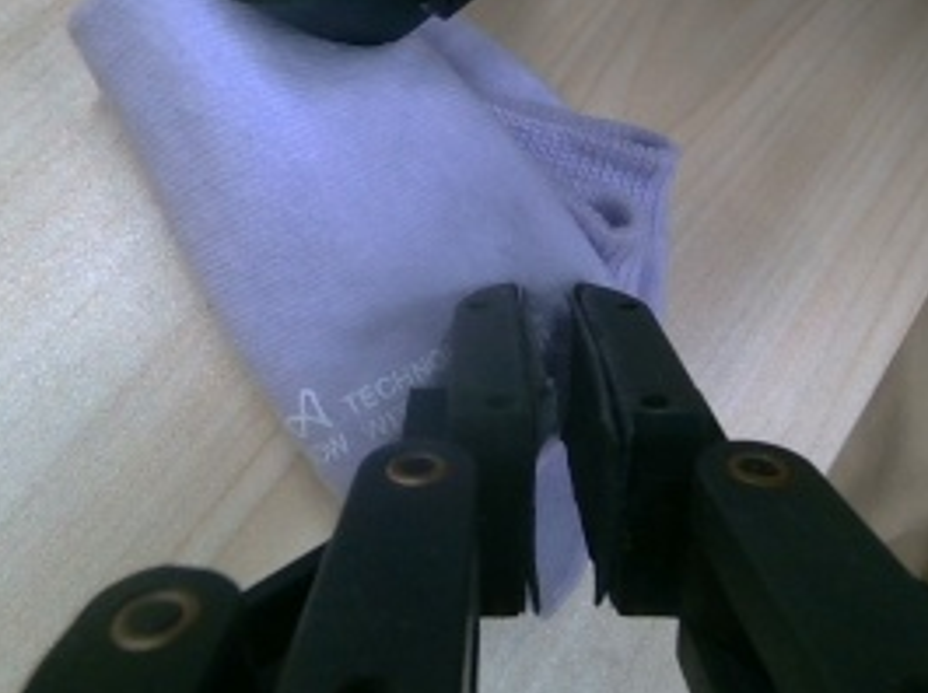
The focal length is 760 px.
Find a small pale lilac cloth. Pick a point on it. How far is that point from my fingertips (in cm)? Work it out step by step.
Where the fingertips would meet: at (538, 351), depth ≈ 11.4 cm
Small pale lilac cloth: at (383, 176), depth ≈ 9.4 cm
Ahead = object depth - fingertip depth = 9.4 - 11.4 = -2.0 cm
Right of the fingertips ≈ -2.1 cm
Down from the fingertips ≈ -2.3 cm
Distance = sqrt(ahead^2 + right^2 + down^2) = sqrt((-2.0)^2 + (-2.1)^2 + (-2.3)^2) = 3.7 cm
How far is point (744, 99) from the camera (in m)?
0.15
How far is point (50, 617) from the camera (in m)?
0.11
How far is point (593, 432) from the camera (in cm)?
8.0
